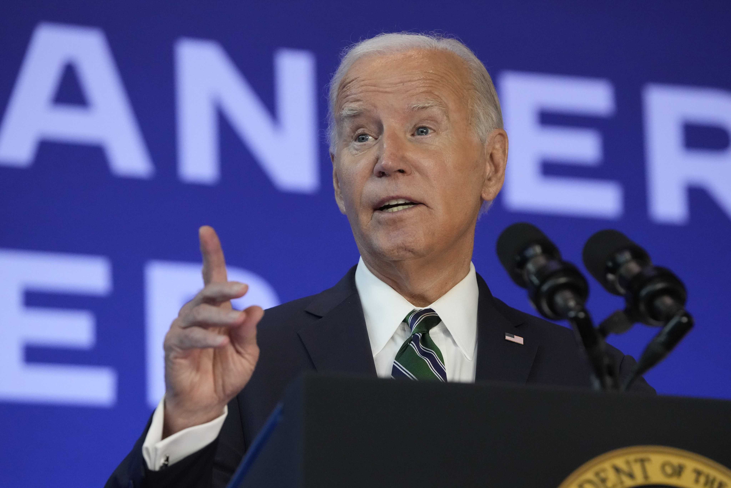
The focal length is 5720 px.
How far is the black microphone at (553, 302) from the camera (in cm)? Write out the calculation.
Opposite edges: (502, 231), (619, 385)
True size across the line of sight ≈ 18.8 cm
Size in the image = √((619 - 502)² + (385 - 231)²) = 193 px
Depth = focal length × true size / size in the image = 5720 × 18.8 / 193 = 557.2 cm
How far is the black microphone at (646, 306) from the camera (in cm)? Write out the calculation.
Opposite edges: (600, 230), (656, 364)
True size across the line of sight ≈ 14.2 cm
Size in the image = √((656 - 600)² + (364 - 230)²) = 145 px
Depth = focal length × true size / size in the image = 5720 × 14.2 / 145 = 560.2 cm
